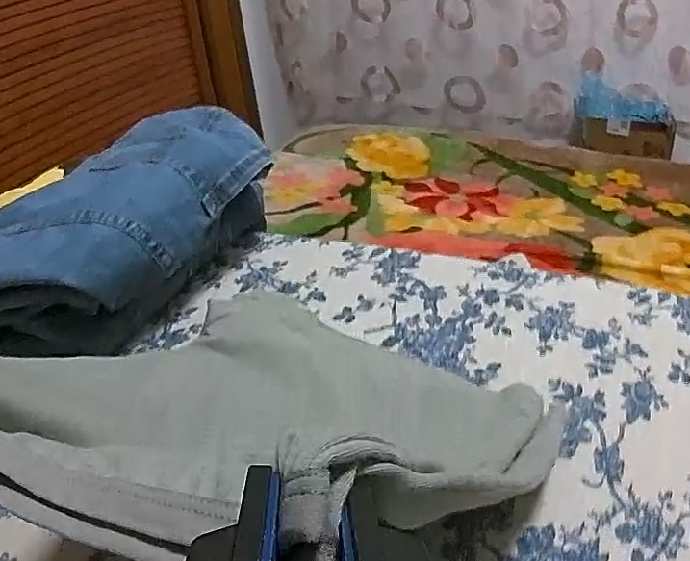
Query: Checking: how far is pixel column 3, row 19 from my camera right now?
Result: ~853 millimetres
Query: farther from camera: pixel column 115, row 119 than pixel column 532, row 282? True or false?
Result: True
Query: From the camera, how far is pixel column 305, row 466?
Result: ~114 millimetres
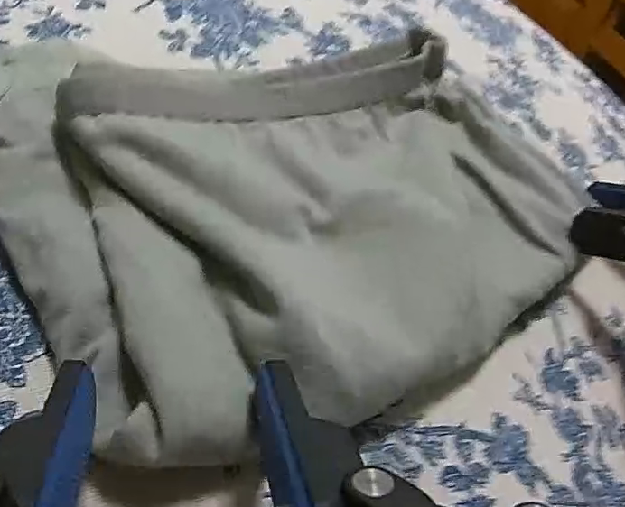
Query: Checking: how far is pixel column 125, row 135 from my camera right now?
Result: ~146 millimetres
Query: farther from camera: pixel column 1, row 344 than pixel column 145, row 44? True or false?
Result: False
Query: From the camera, how far is pixel column 524, row 1?
Result: ~1281 millimetres
